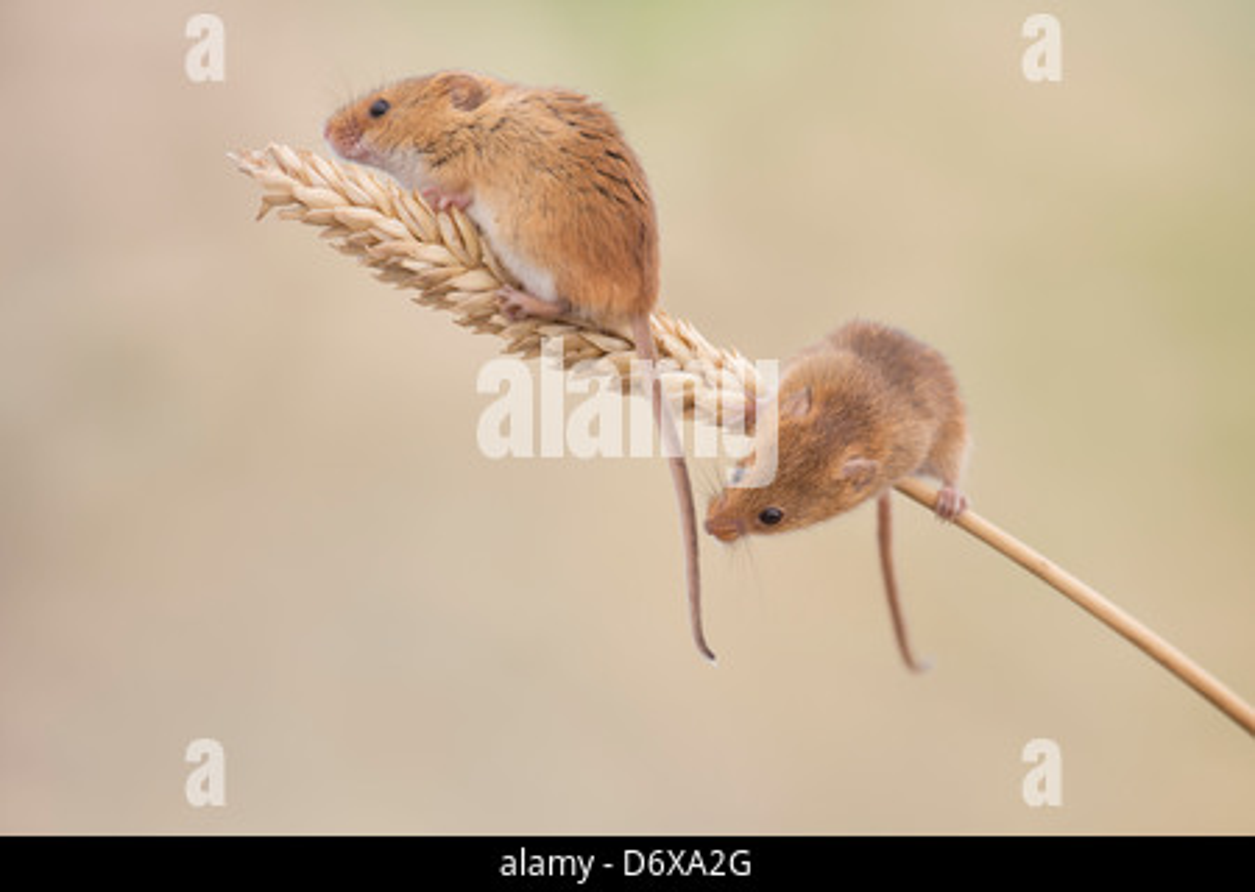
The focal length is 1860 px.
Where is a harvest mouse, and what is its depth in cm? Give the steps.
Pixel: (534, 213)
Opposite edges: (433, 79), (712, 659)
Apparent size = √((712 − 433)² + (659 − 79)²) = 644 px
Actual size ≈ 9.0 cm
Depth = focal length × actual size ÷ apparent size = 1860 × 9.0 ÷ 644 = 26.0 cm
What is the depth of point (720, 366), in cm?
22.5
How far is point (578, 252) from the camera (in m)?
0.253
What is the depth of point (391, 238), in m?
0.219
